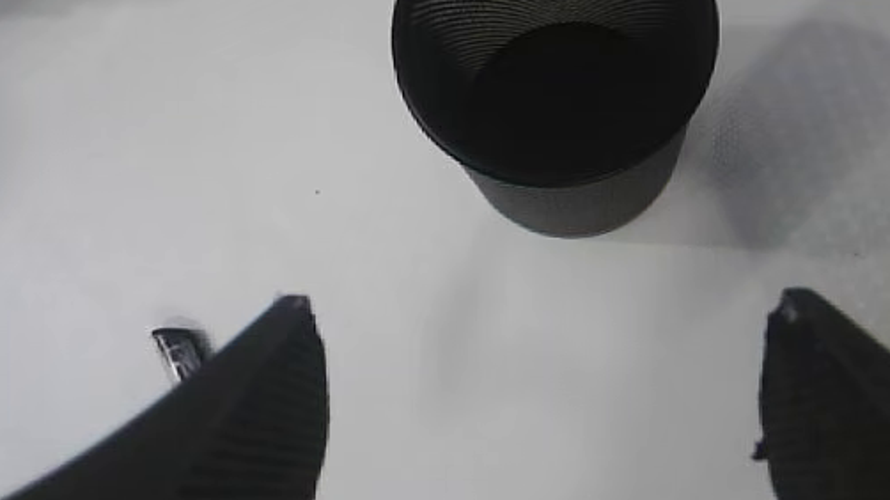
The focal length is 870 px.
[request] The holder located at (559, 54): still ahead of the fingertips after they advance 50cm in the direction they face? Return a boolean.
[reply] False
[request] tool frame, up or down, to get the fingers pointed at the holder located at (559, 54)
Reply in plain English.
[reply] For pointing at the holder located at (559, 54), the required vertical shift in the end effector's frame is down.
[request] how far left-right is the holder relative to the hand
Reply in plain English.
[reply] The side offset from the fingertips to the holder works out to 1.2cm to the right.
